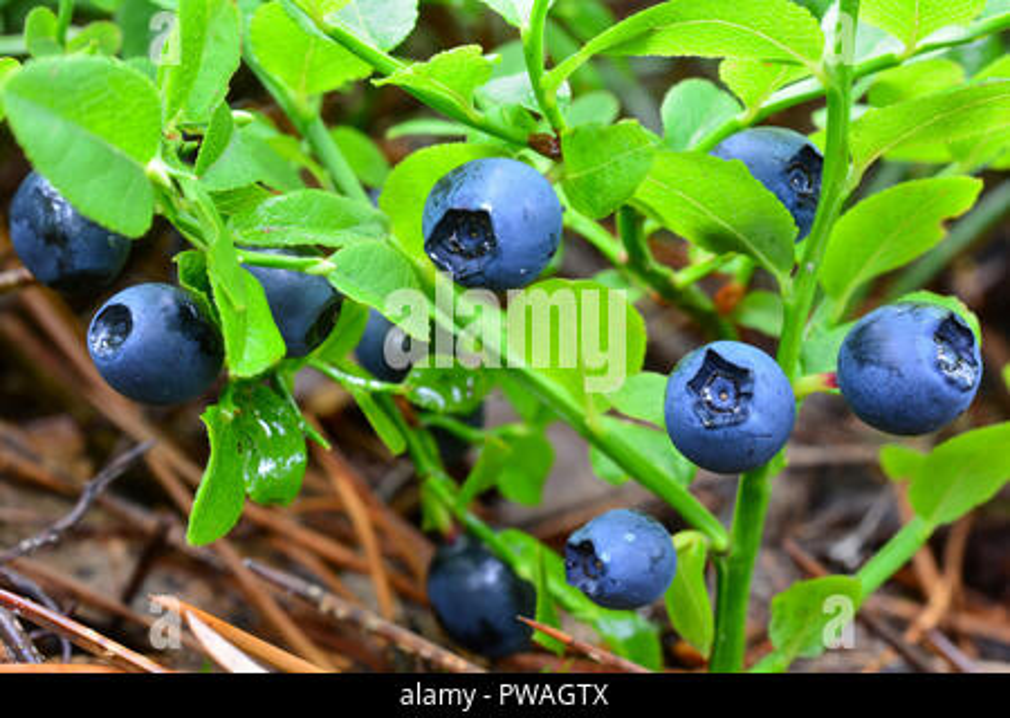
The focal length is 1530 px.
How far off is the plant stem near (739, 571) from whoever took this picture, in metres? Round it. ~0.10 metres.
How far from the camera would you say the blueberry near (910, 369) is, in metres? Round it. ~0.08 metres.
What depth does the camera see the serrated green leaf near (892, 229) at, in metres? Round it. ~0.09 metres.
